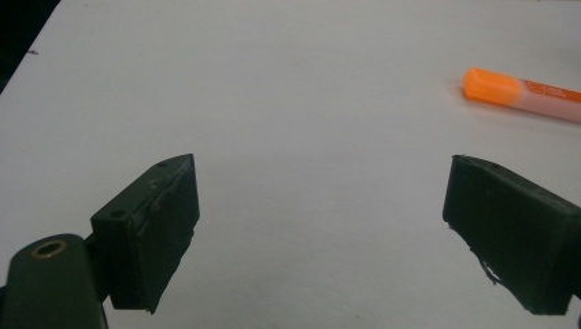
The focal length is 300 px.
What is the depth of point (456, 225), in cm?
9.2
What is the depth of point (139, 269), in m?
0.063
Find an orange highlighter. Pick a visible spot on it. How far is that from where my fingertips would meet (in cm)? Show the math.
Where the fingertips would meet: at (317, 169), depth ~ 11.2 cm
Orange highlighter: at (520, 93), depth ~ 23.0 cm
Ahead = object depth - fingertip depth = 23.0 - 11.2 = 11.8 cm
Right of the fingertips ~ 16.9 cm
Down from the fingertips ~ -5.7 cm
Total distance = sqrt(ahead**2 + right**2 + down**2) = sqrt(11.8**2 + 16.9**2 + (-5.7)**2) = 21.4 cm
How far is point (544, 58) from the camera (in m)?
0.311
